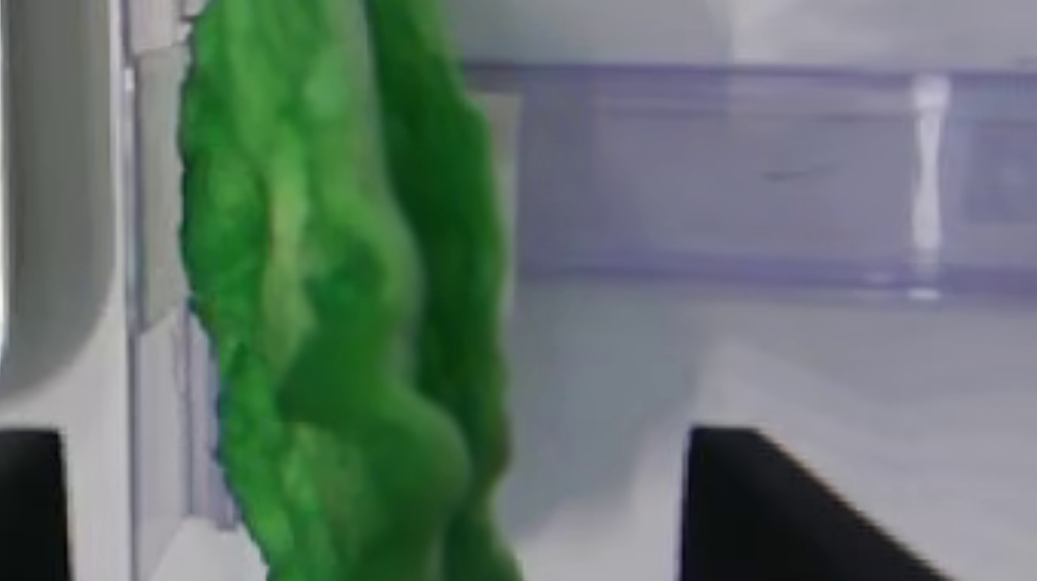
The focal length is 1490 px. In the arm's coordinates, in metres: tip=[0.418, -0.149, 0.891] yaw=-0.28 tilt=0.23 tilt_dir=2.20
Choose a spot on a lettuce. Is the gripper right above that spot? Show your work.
Lettuce: pixel (341, 454)
Where the gripper would land: (370, 525)
Error right in the image ≈ -0.001 m
Error up in the image ≈ 0.010 m
Image right, in the arm's axes = (cos(yaw), sin(yaw)) = (cos(-0.28), sin(-0.28)) = (0.961, -0.276)
Image up, in the arm's axes = (-sin(yaw), cos(yaw)) = (0.276, 0.961)
Move = error right * image right + error up * image up = -0.001 * (0.961, -0.276) + 0.010 * (0.276, 0.961) = (0.002, 0.010) m
Target = tip + move = (0.418, -0.149) + (0.002, 0.010) = (0.420, -0.139) m
Distance to move = sqrt(0.002^2 + 0.010^2) = 0.010 m
Lined up (within 0.02 m)? 0.010 < 0.02, so yes
